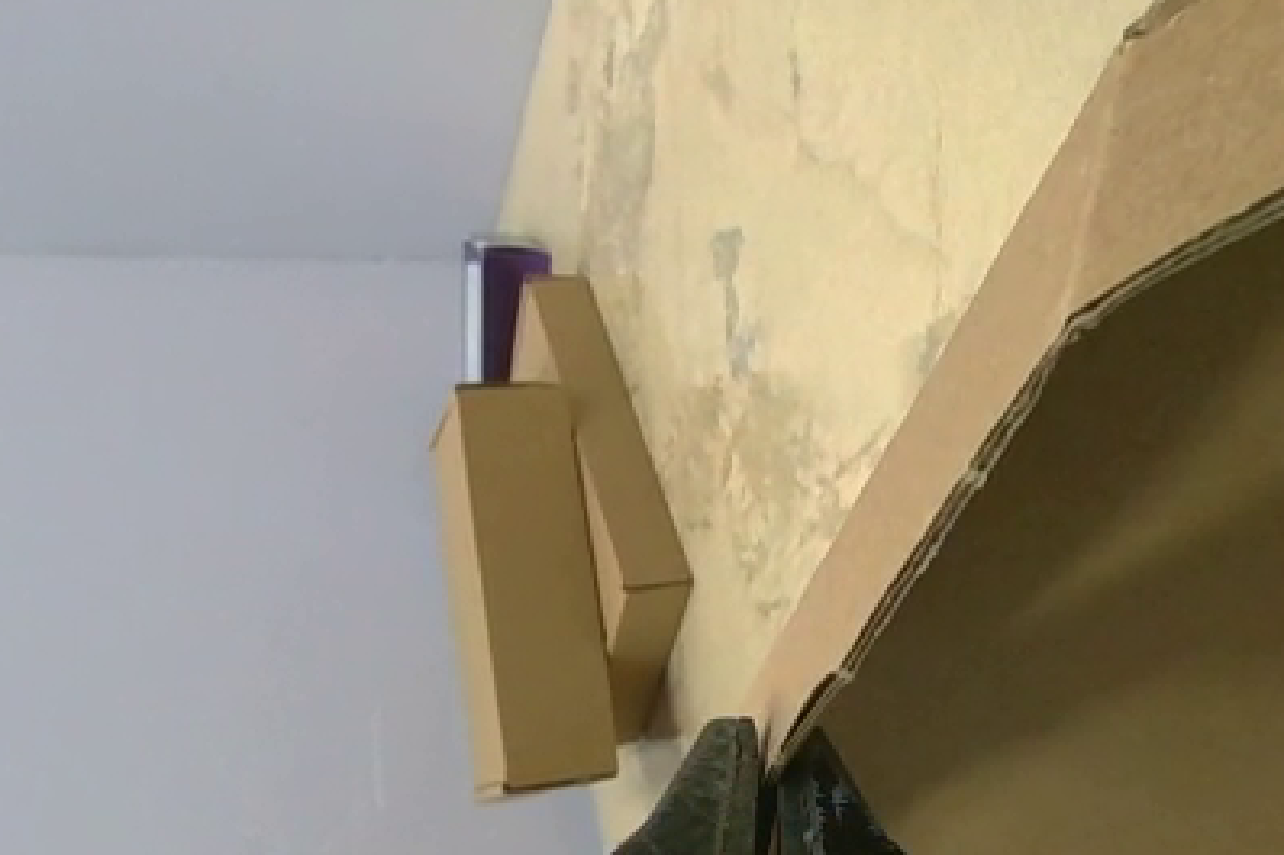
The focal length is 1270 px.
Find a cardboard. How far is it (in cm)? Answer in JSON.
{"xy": [524, 614], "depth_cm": 55.0}
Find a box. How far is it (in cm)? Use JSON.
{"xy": [640, 559], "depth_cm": 54.1}
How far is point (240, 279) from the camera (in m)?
0.81
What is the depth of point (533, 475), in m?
0.56
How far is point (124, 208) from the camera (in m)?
0.75
